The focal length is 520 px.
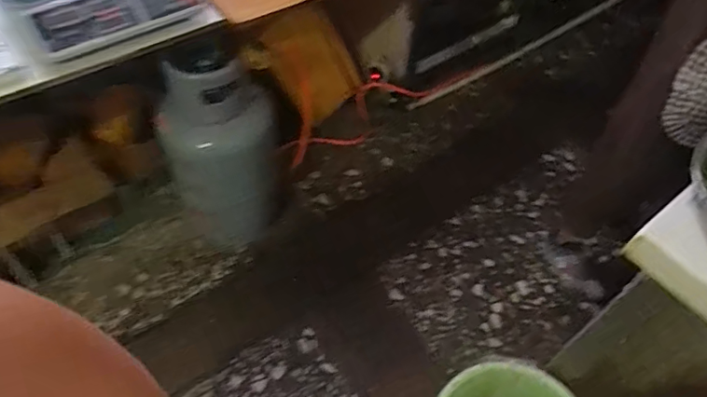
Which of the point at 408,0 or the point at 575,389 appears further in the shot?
the point at 408,0

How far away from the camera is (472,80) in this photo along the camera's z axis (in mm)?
2145

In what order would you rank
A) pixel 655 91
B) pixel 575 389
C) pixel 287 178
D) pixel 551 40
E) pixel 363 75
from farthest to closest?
pixel 551 40, pixel 363 75, pixel 287 178, pixel 655 91, pixel 575 389

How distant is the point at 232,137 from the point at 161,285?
542mm

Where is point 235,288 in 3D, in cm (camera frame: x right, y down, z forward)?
(-34.3, 26.2, 151.6)

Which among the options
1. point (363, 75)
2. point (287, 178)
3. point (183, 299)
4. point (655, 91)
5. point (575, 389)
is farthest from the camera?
point (363, 75)

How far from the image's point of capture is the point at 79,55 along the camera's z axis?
0.958 m

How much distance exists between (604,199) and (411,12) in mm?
856

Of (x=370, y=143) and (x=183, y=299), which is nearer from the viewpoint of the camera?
(x=183, y=299)

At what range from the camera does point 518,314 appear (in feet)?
4.940

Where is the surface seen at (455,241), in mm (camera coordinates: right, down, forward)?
(324, 138, 1654)

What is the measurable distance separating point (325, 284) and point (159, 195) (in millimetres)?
592

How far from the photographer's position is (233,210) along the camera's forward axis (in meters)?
1.585

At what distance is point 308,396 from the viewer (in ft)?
4.395

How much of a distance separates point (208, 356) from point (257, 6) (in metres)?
0.911

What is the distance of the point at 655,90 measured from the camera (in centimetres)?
120.0

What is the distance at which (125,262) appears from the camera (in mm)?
1549

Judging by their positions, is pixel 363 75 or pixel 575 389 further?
pixel 363 75

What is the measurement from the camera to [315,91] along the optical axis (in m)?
1.877

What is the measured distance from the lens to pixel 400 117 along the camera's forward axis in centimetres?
188.6

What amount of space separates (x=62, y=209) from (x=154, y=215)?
41.5cm

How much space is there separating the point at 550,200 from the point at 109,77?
4.483ft

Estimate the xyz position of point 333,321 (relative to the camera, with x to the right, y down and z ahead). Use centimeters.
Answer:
(-5.8, 35.3, 150.1)
